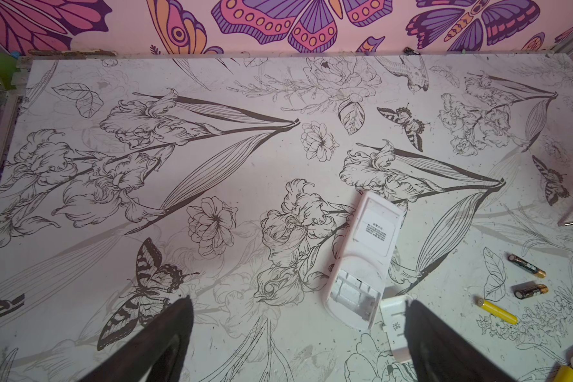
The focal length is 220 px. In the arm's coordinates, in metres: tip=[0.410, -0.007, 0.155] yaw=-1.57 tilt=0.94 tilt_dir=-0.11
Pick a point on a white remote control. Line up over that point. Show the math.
White remote control: at (368, 255)
Spot straight below the gripper: (272, 310)
Gap right in the picture: about 0.105 m
Gap up in the picture: about 0.052 m
Picture right, in the arm's axes = (cos(yaw), sin(yaw)) = (cos(-1.57), sin(-1.57)) = (0.001, -1.000)
Picture up, in the arm's axes = (-sin(yaw), cos(yaw)) = (1.000, 0.001)
Move = gap right * picture right + gap up * picture up = 0.105 * (0.001, -1.000) + 0.052 * (1.000, 0.001) = (0.052, -0.105) m
Goal = tip + move = (0.410, -0.007) + (0.052, -0.105) = (0.462, -0.112) m
Distance to move = sqrt(0.052^2 + (-0.105)^2) = 0.117 m
Lined up to begin with (within 0.02 m)? 0.117 >= 0.02, so no
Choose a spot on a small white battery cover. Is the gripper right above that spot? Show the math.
Small white battery cover: at (393, 321)
Spot straight below the gripper: (272, 310)
Gap right in the picture: about 0.133 m
Gap up in the picture: about -0.011 m
Picture right, in the arm's axes = (cos(yaw), sin(yaw)) = (cos(-1.57), sin(-1.57)) = (0.001, -1.000)
Picture up, in the arm's axes = (-sin(yaw), cos(yaw)) = (1.000, 0.001)
Move = gap right * picture right + gap up * picture up = 0.133 * (0.001, -1.000) + (-0.011) * (1.000, 0.001) = (-0.011, -0.133) m
Goal = tip + move = (0.410, -0.007) + (-0.011, -0.133) = (0.399, -0.140) m
Distance to move = sqrt((-0.011)^2 + (-0.133)^2) = 0.133 m
Lined up (within 0.02 m)? 0.133 >= 0.02, so no
